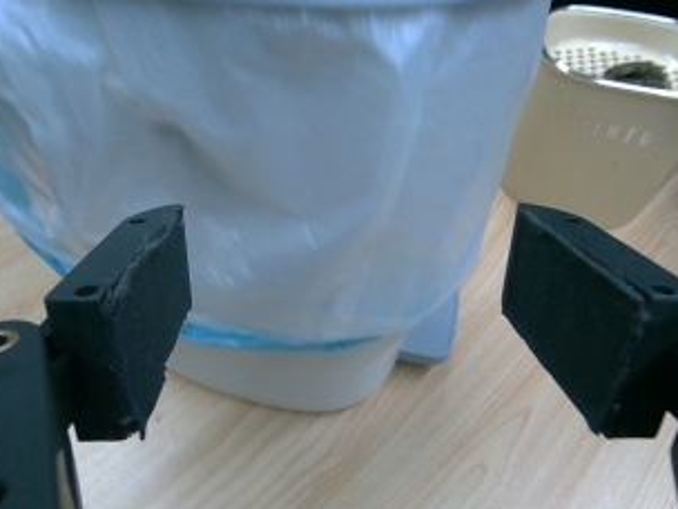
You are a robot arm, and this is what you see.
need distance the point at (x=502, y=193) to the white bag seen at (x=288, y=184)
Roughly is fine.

14 inches

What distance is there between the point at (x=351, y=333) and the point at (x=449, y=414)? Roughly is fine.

6 inches

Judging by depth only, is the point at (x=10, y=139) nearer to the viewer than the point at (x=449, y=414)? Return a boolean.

True

